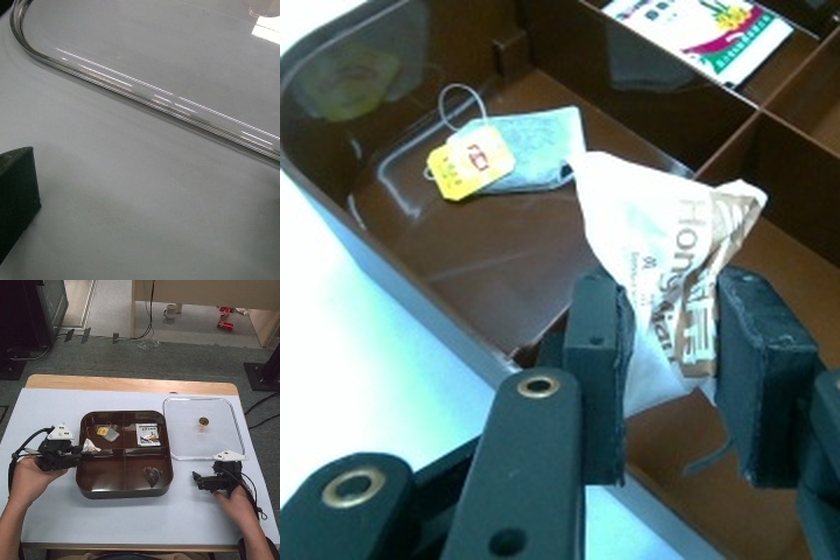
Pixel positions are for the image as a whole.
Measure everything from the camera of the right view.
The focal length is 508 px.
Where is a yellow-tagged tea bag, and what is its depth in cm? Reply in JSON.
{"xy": [519, 148], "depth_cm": 21.1}
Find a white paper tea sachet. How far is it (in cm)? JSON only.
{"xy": [665, 250], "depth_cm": 9.6}
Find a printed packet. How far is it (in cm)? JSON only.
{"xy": [701, 24], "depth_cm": 25.6}
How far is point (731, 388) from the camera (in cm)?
8.8
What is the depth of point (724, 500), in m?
0.165
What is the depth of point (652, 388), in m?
0.092
